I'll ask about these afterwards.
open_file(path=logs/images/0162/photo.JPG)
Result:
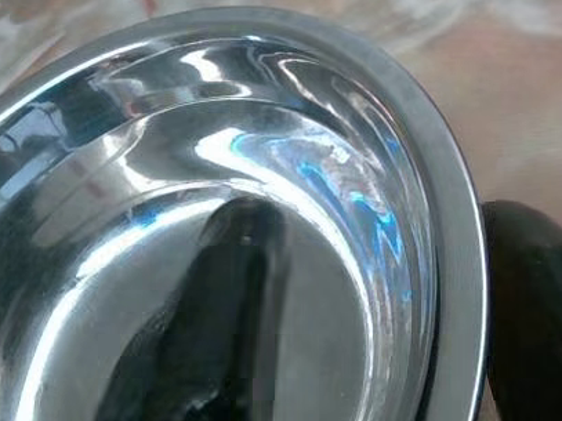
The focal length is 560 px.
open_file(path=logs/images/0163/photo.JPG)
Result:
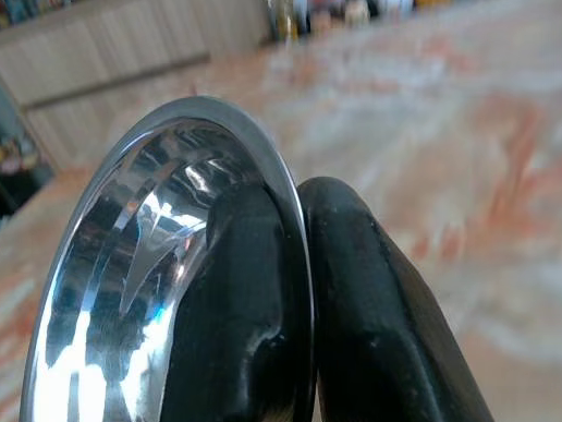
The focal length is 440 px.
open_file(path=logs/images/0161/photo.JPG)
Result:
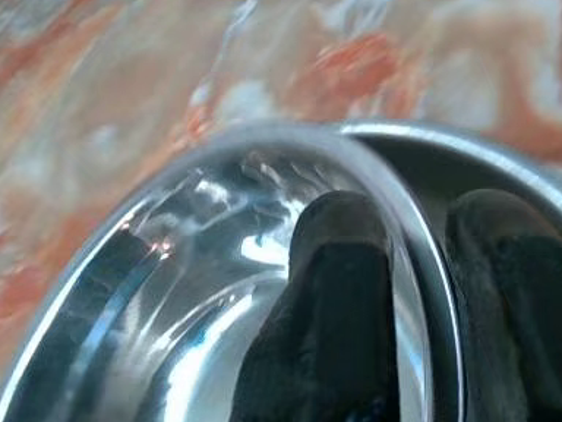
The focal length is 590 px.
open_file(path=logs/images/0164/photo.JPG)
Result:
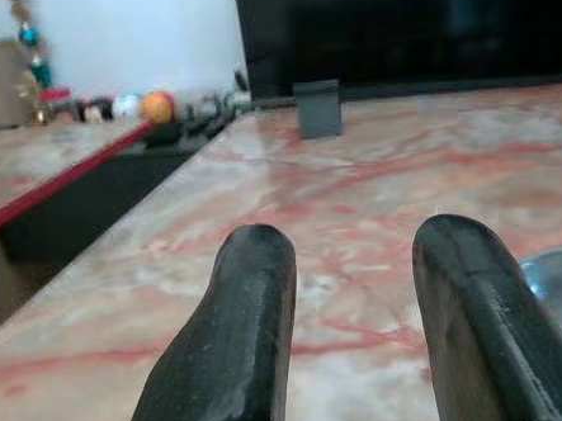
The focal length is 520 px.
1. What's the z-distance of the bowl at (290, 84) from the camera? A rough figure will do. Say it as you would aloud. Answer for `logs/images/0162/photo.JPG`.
fourteen centimetres
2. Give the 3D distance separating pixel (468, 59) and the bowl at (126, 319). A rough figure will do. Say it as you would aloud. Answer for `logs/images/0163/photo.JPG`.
fifty-two centimetres
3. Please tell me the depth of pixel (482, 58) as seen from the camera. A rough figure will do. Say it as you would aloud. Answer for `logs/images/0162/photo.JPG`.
sixteen centimetres
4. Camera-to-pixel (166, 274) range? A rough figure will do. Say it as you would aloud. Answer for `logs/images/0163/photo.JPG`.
seventeen centimetres
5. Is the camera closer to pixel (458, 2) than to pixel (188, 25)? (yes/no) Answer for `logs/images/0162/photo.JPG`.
no
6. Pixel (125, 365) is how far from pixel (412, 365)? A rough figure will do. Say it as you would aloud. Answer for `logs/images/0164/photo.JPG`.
nineteen centimetres
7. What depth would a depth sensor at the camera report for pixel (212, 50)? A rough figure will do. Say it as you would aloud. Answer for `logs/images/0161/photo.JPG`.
thirty-two centimetres
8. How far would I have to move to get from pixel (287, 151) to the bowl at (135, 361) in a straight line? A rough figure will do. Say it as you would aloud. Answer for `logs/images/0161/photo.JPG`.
eight centimetres
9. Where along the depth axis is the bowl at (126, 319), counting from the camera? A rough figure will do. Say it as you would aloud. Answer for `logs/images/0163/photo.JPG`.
seventeen centimetres
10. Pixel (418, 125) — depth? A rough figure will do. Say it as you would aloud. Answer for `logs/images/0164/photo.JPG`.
seventy-six centimetres
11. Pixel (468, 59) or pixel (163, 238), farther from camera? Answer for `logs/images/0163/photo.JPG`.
pixel (468, 59)
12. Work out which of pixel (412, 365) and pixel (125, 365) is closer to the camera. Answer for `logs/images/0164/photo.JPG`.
pixel (412, 365)
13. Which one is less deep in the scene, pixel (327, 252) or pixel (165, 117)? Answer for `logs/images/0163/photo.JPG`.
pixel (327, 252)
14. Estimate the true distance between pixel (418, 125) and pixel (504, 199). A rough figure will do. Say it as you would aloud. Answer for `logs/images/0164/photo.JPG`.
thirty centimetres
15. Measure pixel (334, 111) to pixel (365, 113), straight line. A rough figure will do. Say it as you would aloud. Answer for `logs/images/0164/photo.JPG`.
thirteen centimetres
